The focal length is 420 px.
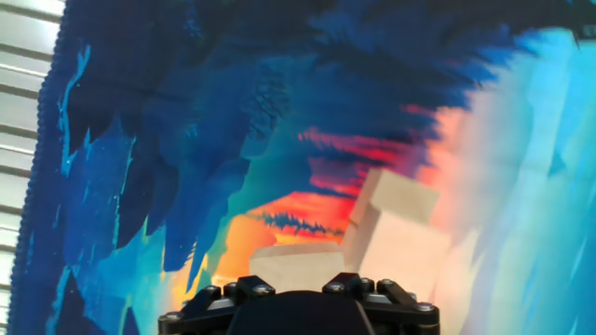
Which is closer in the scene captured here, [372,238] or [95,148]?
[372,238]

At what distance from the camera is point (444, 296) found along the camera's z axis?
18.13 inches

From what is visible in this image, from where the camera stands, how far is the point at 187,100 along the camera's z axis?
17.16 inches

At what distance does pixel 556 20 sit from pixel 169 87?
0.423m

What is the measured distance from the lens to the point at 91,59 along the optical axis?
1.409ft

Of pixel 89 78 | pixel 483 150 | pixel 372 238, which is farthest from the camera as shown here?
pixel 483 150

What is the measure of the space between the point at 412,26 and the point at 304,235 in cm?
25.1

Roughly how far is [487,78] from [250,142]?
0.265 m

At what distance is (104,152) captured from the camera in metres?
0.433

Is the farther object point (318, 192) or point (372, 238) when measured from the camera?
point (318, 192)

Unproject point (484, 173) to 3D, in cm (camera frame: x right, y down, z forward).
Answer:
(19.9, 0.0, 45.9)

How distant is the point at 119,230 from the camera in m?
0.437

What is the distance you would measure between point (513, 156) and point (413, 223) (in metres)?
0.198

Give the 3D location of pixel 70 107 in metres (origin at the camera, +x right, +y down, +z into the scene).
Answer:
(-0.235, -0.067, 0.429)

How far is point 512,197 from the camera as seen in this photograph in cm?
46.2

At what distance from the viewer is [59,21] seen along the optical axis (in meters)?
0.427

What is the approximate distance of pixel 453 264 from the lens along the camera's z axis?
460mm

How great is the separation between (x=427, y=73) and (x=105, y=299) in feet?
1.359

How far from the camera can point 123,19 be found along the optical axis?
0.431 meters

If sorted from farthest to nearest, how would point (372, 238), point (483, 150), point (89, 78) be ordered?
point (483, 150) > point (89, 78) > point (372, 238)

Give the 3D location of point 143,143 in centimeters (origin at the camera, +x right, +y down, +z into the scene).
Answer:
(-16.2, -3.1, 43.4)

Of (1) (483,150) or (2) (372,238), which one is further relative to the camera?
(1) (483,150)

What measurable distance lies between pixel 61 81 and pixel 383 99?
0.331 meters
